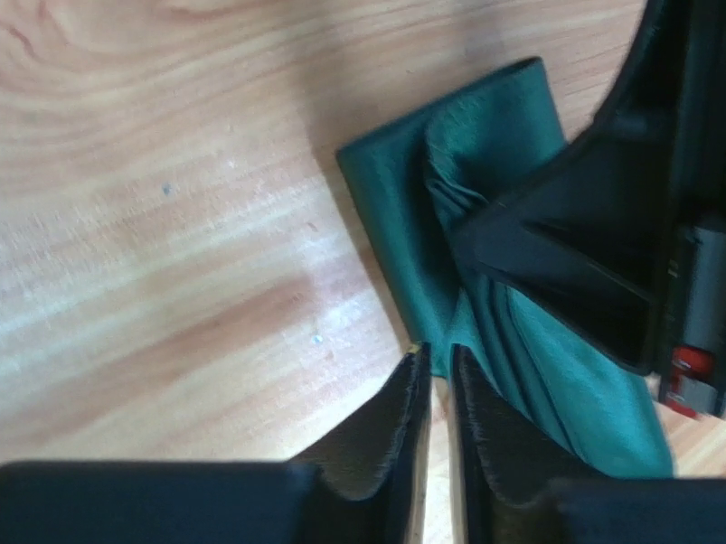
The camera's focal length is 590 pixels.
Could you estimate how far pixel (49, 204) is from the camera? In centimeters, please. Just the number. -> 16
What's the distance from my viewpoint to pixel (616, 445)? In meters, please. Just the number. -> 0.23
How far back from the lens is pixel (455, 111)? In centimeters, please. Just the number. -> 19
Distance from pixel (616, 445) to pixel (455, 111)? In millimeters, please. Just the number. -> 151
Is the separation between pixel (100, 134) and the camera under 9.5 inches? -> yes
